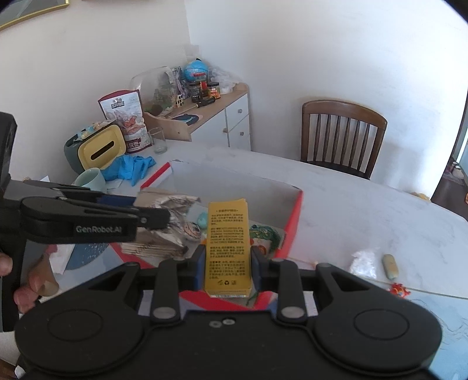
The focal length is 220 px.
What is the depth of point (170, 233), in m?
0.21
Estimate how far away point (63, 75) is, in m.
0.52
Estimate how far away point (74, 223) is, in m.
0.11
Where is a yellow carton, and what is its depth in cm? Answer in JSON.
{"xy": [228, 277], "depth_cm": 12.6}
